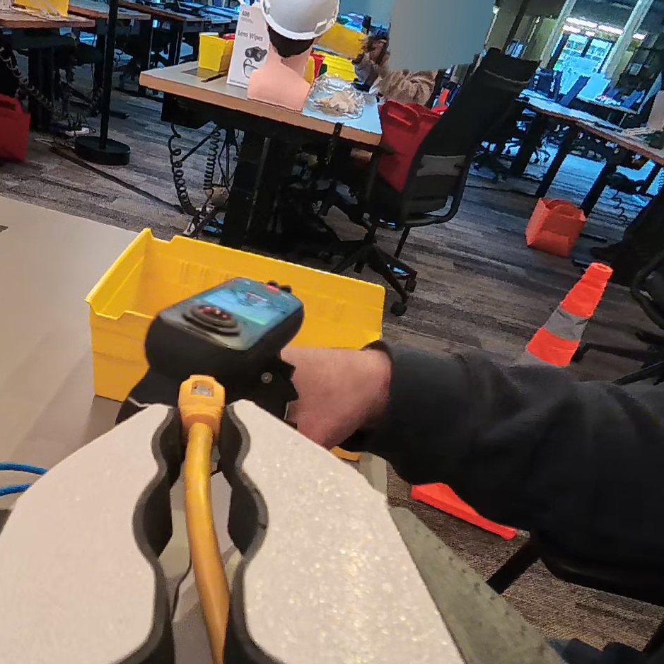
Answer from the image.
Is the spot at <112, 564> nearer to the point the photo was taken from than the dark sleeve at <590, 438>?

Yes.

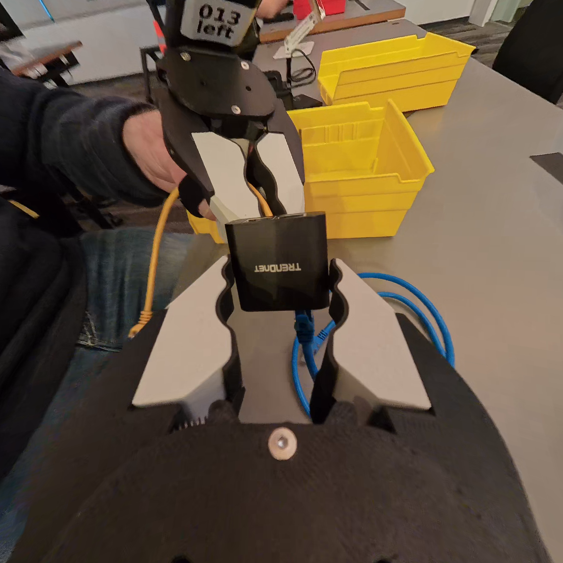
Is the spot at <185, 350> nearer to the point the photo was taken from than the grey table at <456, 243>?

Yes.

